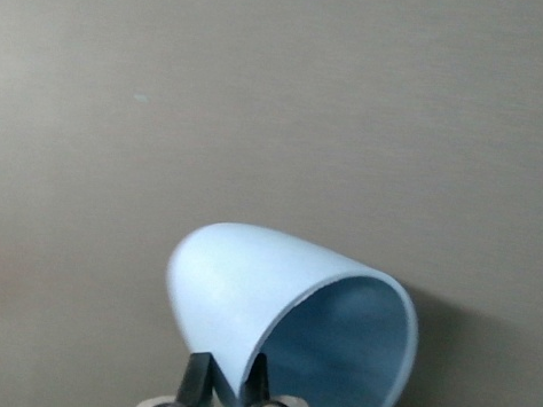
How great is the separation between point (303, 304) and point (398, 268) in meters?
0.05

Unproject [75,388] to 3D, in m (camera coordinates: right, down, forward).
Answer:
(-0.171, 0.161, 0.370)

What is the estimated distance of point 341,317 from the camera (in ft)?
0.61

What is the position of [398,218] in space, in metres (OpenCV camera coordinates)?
(0.057, 0.007, 0.203)

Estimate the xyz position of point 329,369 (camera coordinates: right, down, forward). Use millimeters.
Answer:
(24, 70, 184)

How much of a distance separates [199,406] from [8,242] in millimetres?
437

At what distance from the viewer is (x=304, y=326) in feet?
0.66

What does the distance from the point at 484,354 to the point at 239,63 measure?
20.2 cm

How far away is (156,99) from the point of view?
1.055 feet

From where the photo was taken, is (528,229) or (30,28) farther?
(30,28)

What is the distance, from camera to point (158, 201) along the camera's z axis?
312 mm

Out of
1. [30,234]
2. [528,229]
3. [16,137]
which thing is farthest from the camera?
[16,137]

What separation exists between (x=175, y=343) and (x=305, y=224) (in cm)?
13.0

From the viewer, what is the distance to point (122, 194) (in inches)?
13.44

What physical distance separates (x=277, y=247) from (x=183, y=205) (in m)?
0.14

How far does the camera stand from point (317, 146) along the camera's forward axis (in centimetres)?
23.3

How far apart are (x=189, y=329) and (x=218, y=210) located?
10.9 centimetres

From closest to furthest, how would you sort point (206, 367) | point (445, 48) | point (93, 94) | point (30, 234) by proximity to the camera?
point (206, 367)
point (445, 48)
point (93, 94)
point (30, 234)

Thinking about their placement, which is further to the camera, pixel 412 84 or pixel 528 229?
pixel 412 84

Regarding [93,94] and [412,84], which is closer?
[412,84]

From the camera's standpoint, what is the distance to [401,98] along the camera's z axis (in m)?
0.21

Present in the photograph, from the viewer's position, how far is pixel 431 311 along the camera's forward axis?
190 mm

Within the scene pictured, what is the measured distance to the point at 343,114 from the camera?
0.23 meters
